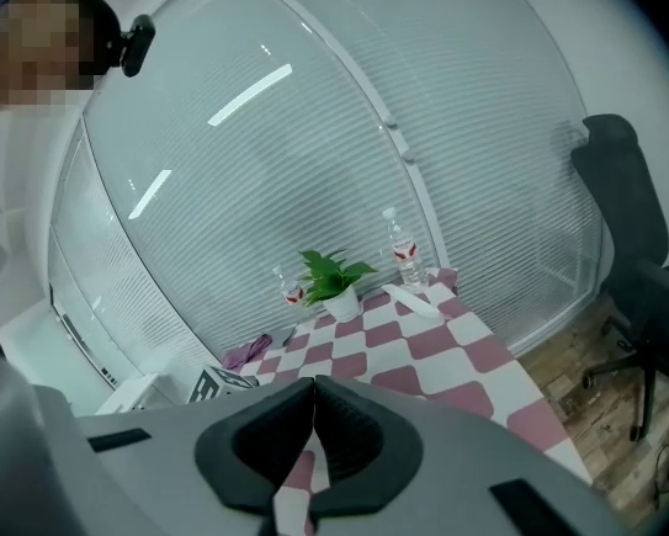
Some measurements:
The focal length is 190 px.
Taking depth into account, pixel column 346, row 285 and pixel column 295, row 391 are 0.426 m apart.
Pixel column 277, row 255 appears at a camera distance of 0.609 m.
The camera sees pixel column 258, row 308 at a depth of 0.681 m.
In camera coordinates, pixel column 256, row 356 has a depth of 0.577 m.
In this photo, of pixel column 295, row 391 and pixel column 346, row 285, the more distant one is pixel column 346, row 285.
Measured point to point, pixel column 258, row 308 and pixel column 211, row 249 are 0.289 m apart.
